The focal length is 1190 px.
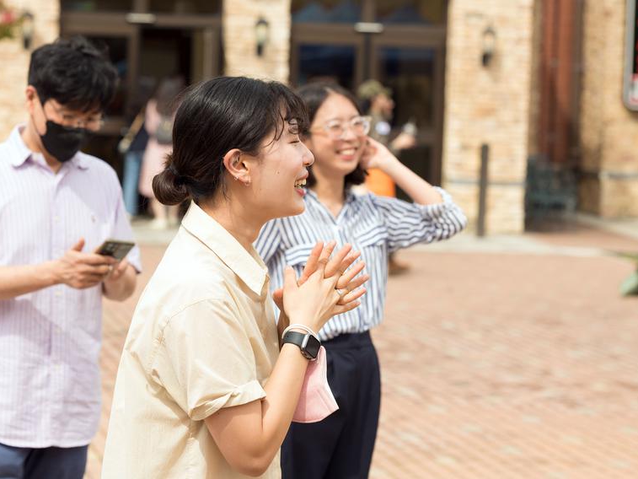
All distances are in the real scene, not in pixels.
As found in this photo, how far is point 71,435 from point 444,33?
15888mm

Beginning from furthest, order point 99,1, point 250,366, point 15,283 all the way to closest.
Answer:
1. point 99,1
2. point 15,283
3. point 250,366

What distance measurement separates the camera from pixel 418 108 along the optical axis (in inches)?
743

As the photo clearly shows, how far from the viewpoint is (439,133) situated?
61.8 feet

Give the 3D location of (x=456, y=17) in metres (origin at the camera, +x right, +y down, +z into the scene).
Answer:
(2.09, -3.39, 18.21)

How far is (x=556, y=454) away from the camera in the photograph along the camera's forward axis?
6351mm

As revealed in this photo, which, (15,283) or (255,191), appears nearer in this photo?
(255,191)

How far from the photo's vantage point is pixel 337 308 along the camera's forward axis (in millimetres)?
2385

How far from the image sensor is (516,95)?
18423 mm

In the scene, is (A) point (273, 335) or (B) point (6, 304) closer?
(A) point (273, 335)

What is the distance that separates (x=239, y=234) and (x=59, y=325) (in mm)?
1141

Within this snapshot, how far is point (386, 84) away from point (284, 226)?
49.9 ft

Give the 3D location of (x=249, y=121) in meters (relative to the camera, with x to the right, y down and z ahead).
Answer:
(-0.13, -0.23, 2.29)

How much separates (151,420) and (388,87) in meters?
16.7

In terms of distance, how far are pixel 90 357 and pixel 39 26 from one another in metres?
15.0

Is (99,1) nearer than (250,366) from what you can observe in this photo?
No

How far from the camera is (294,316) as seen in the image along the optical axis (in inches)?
90.4

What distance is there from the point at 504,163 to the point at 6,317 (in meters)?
15.7

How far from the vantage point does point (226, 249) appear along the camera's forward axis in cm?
228

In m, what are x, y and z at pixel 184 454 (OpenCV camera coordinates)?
(-0.25, 0.40, 2.23)

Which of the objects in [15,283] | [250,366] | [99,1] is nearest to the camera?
[250,366]

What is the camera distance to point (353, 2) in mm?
18441

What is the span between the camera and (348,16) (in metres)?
18.5
